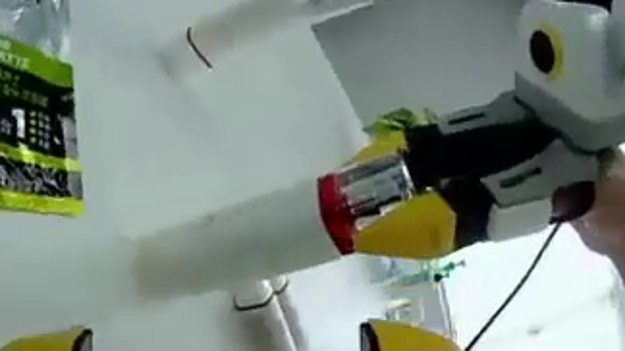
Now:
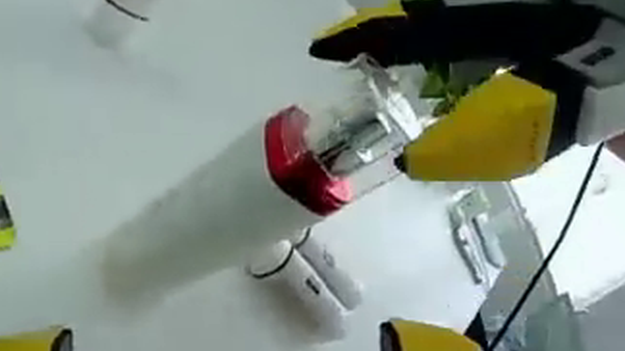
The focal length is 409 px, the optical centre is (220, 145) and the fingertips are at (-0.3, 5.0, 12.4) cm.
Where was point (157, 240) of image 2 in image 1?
[198, 247]
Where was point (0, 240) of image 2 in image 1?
[70, 207]
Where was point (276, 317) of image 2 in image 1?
[245, 348]
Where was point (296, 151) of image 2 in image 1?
[347, 208]
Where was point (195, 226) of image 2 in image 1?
[245, 241]
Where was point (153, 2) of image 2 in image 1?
[223, 54]
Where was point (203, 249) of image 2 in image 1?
[227, 266]
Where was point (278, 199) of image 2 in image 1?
[322, 238]
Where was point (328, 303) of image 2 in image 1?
[289, 347]
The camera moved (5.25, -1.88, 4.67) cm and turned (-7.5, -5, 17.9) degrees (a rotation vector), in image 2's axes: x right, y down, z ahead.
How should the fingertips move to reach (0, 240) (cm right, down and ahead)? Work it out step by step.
In image 1: (70, 207)
Lens distortion: too large to triangulate
Depth ≈ 17.2 cm
Right of the camera ≈ -10.5 cm
Down from the camera ≈ 4.5 cm
From the fingertips = (right, down, depth) − fingertips = (-10.5, 4.5, 17.2) − (-0.3, 5.0, 12.4) = (-10.2, -0.5, 4.8) cm
Between the fingers? no
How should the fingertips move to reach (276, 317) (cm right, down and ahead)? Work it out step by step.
In image 1: (245, 348)
Lens distortion: too large to triangulate
Depth ≈ 28.1 cm
Right of the camera ≈ 4.1 cm
Down from the camera ≈ 12.6 cm
From the fingertips = (right, down, depth) − fingertips = (4.1, 12.6, 28.1) − (-0.3, 5.0, 12.4) = (4.4, 7.6, 15.7) cm
Between the fingers? no
